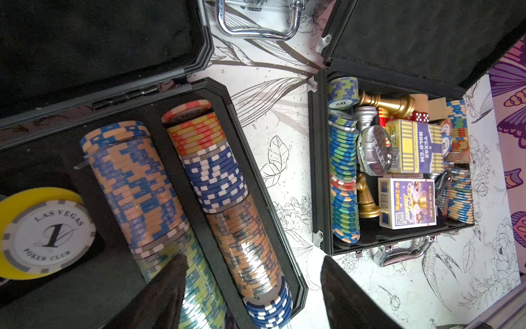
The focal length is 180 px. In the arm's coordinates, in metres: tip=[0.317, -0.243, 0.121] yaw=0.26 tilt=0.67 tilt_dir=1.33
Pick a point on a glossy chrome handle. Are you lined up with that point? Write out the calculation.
Glossy chrome handle: pixel (386, 255)
Where the gripper would land if lowered straight down: (233, 240)
Error right in the image ≈ 0.225 m
Error up in the image ≈ -0.054 m
Image right, in the arm's axes = (cos(yaw), sin(yaw)) = (cos(0.26), sin(0.26)) = (0.966, 0.257)
Image up, in the arm's axes = (-sin(yaw), cos(yaw)) = (-0.257, 0.966)
Move = error right * image right + error up * image up = 0.225 * (0.966, 0.257) + (-0.054) * (-0.257, 0.966) = (0.231, 0.006) m
Target = tip + move = (0.317, -0.243) + (0.231, 0.006) = (0.548, -0.237) m
Distance to move = sqrt(0.231^2 + 0.006^2) = 0.231 m
Lined up (within 0.02 m)? 0.231 >= 0.02, so no
